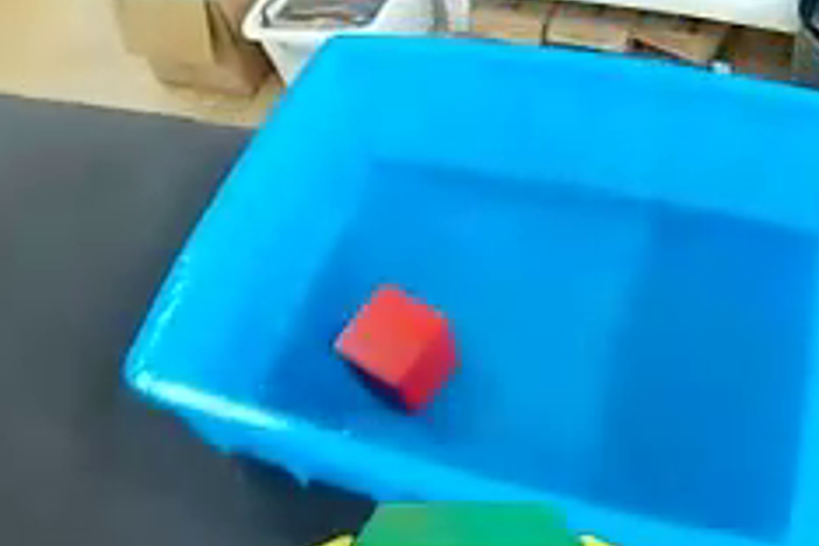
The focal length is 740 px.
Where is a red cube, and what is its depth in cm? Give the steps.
Pixel: (393, 341)
Endpoints: (359, 311), (444, 379)
Size in pixels = sqrt((444 - 359)**2 + (379 - 311)**2) = 109 px
Physical size ~ 3.9 cm
Depth = focal length * physical size / size in pixels = 740 * 3.9 / 109 = 26.5 cm
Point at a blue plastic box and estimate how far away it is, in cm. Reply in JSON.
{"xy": [652, 250], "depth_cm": 29.3}
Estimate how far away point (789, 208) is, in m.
0.280
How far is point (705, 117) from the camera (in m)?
0.261
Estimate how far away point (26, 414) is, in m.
0.287
